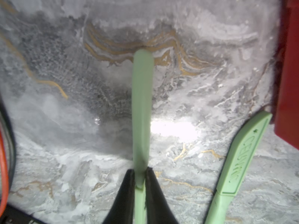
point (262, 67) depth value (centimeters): 9
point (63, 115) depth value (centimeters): 8
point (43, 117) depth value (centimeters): 8
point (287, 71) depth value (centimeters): 8
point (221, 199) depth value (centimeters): 14
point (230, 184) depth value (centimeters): 13
